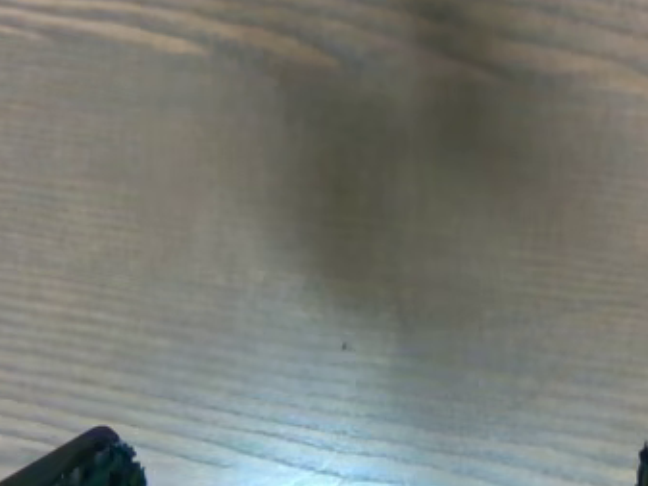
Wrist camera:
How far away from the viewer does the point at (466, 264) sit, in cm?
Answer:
Around 27 cm.
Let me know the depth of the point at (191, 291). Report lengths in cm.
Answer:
Around 28 cm.
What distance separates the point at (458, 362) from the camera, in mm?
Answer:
Around 261 mm.
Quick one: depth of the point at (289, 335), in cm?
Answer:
Around 27 cm.
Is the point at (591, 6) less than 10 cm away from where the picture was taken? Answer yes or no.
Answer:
No.
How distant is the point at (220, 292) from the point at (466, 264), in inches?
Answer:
Around 4 in.
